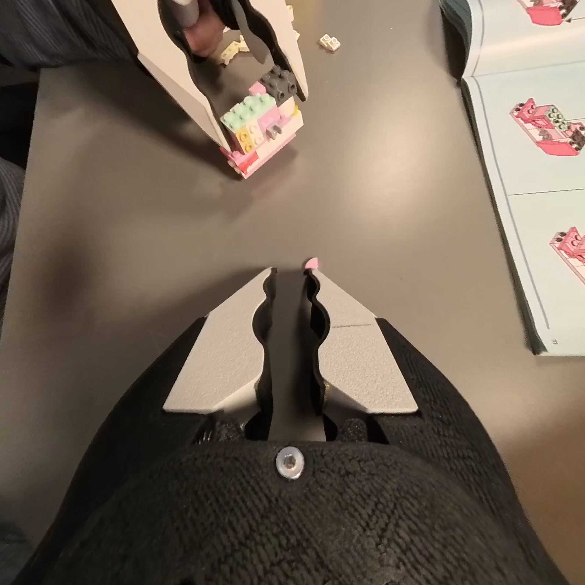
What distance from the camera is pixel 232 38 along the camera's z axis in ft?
0.76

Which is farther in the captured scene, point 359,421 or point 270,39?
point 270,39

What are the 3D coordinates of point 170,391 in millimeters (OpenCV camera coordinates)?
(-34, 28, 68)

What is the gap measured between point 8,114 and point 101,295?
1.395 ft

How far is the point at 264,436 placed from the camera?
0.13m

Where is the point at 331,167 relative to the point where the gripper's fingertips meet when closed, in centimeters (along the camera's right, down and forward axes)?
(2.9, -7.7, 2.3)

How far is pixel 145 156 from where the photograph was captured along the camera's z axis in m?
0.20

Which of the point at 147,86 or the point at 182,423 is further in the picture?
the point at 147,86

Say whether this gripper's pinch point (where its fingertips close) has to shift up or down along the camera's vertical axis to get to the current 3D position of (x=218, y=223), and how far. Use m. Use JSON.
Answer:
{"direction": "up", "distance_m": 0.036}

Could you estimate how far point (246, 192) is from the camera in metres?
0.18

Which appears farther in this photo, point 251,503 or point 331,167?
point 331,167

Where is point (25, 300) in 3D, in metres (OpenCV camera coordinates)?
(-0.196, 0.006, 0.179)

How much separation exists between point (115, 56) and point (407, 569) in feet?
1.29

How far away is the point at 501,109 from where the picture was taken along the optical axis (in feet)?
0.54

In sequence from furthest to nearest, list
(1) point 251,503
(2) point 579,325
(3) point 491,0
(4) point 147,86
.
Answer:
(4) point 147,86 → (3) point 491,0 → (2) point 579,325 → (1) point 251,503

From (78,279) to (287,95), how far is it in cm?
19.1

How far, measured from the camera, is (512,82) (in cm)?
17.1

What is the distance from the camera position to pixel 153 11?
13.1cm

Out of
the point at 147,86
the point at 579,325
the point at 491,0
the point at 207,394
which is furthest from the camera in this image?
the point at 147,86

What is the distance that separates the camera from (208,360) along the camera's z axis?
78mm

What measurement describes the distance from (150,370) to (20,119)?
0.53 meters

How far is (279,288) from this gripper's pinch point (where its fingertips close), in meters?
0.01

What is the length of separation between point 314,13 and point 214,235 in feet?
0.77

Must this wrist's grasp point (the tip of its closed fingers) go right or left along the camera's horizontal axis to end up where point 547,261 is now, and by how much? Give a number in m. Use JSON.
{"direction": "right", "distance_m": 0.143}

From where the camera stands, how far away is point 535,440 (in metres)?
0.12

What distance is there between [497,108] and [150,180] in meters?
0.26

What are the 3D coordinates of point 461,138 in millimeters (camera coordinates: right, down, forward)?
(116, -105, 168)
